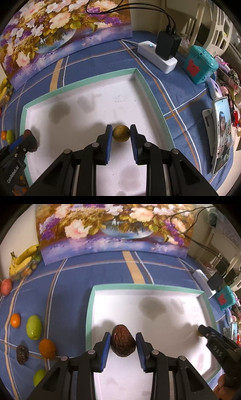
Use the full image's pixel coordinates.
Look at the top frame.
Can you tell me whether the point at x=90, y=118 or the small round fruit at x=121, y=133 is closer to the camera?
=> the small round fruit at x=121, y=133
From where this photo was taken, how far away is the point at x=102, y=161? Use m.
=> about 0.063 m
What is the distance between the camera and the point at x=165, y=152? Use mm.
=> about 68 mm
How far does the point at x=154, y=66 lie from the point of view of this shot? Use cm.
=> about 21.1 cm
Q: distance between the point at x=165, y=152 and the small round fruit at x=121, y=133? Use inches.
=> about 2.6 in
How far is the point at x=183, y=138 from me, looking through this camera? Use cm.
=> about 12.9 cm
